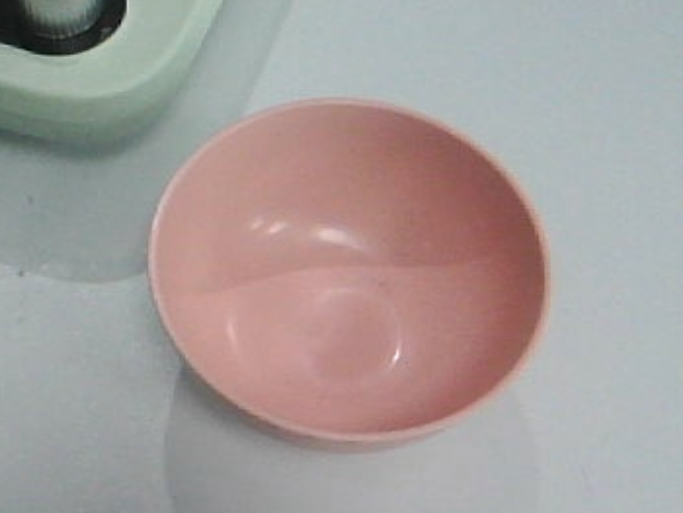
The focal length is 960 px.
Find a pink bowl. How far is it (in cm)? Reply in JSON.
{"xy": [352, 268], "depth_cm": 37.0}
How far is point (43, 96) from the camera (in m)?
0.354
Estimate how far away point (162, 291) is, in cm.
31.0
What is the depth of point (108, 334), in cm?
37.6
